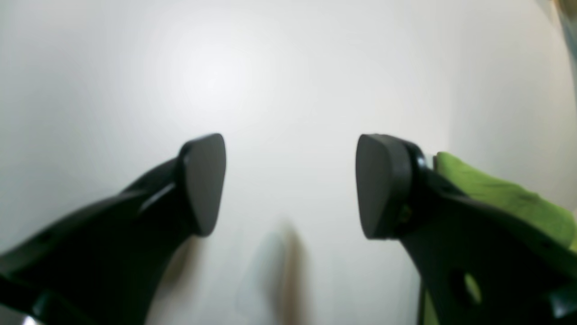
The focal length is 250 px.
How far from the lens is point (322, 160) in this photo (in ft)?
0.657

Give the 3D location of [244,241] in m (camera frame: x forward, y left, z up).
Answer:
(0.165, 0.033, -0.051)

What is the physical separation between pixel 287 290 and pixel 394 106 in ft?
0.637

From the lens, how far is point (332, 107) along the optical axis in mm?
216

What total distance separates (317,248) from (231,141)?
0.331 ft

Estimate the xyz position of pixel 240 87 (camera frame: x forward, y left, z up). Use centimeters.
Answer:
(18.8, 4.1, 5.9)

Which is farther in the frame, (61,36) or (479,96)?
(479,96)

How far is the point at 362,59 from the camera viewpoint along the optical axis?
0.793 feet

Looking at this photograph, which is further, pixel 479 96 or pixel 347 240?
pixel 479 96

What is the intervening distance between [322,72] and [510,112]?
0.910ft

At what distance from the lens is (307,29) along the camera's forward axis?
225 mm

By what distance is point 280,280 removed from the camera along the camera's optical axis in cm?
16.8

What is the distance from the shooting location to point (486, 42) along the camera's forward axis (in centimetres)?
33.4

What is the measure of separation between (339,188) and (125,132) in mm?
156

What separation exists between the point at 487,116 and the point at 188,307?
367 millimetres

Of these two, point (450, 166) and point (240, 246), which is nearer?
point (240, 246)

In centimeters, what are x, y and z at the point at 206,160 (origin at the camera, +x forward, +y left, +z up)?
(8.8, 3.1, 0.2)

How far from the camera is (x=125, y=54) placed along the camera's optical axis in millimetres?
164

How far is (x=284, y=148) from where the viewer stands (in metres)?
0.190

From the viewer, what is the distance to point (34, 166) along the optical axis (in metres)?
0.134

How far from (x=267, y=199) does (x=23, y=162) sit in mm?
140
